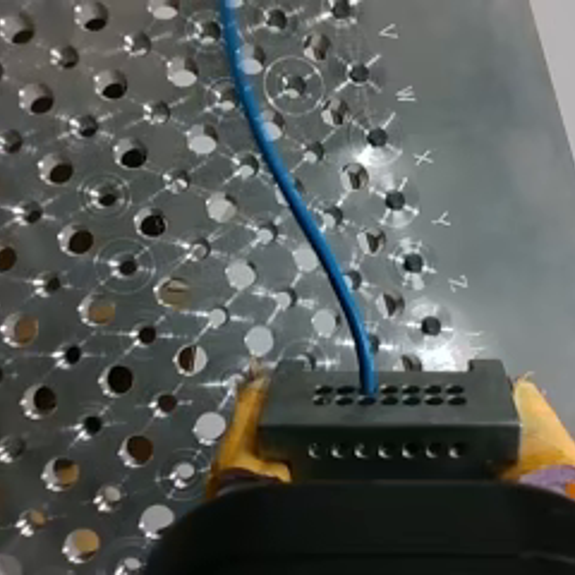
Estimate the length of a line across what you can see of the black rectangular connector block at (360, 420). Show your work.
Real size ≈ 3.9 cm
Edge pixels: (259, 422), (515, 418)
Size in pixels = √((515 − 259)² + (422 − 418)²) = 256 px
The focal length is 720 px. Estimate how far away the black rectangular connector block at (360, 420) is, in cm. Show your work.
Distance = focal length × real size ÷ size in pixels = 720 × 3.9 ÷ 256 = 11.0 cm
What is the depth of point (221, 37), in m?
0.210
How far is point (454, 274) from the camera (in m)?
0.221
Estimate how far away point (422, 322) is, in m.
0.217
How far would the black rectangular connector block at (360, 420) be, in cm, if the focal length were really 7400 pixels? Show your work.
Distance = focal length × real size ÷ size in pixels = 7400 × 3.9 ÷ 256 = 112.7 cm
